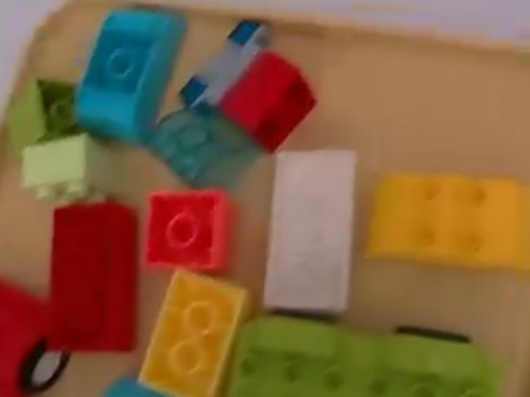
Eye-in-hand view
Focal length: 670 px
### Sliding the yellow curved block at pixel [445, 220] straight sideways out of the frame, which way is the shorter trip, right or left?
right

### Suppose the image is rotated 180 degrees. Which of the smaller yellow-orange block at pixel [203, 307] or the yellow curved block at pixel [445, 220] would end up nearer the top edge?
the smaller yellow-orange block

